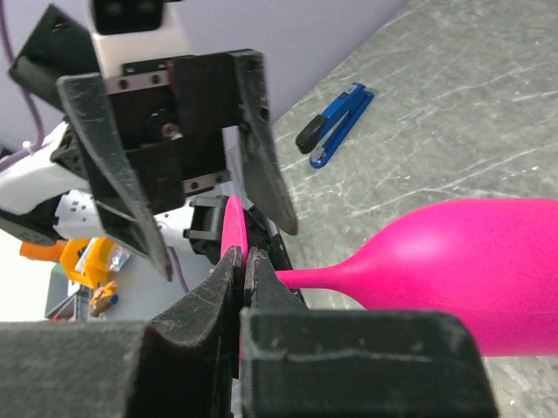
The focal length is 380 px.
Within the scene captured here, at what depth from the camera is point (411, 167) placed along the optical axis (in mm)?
522

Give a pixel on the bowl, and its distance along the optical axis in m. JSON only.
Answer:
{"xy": [515, 270], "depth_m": 0.160}

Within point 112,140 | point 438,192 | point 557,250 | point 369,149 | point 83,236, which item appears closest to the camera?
point 557,250

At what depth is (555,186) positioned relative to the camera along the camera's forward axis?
40.3cm

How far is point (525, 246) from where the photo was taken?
6.48 inches

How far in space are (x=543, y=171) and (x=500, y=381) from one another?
0.733 ft

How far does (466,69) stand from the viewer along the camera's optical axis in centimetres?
53.4

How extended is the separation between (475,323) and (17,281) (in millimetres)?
3147

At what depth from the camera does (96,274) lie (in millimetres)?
891

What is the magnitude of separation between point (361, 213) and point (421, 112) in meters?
0.170

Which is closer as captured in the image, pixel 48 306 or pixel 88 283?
pixel 88 283

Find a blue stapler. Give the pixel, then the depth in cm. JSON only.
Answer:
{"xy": [336, 121], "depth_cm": 60.9}

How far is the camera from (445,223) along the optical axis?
172 mm

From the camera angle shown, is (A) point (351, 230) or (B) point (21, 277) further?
(B) point (21, 277)

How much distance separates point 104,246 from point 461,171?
779 millimetres

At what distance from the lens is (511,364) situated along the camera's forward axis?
0.362m

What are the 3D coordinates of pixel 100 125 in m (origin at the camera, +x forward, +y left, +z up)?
(0.204, 0.098, 0.046)

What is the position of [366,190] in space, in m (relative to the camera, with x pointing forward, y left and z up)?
(0.554, -0.126, 0.027)

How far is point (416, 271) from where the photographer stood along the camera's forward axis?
0.165 meters
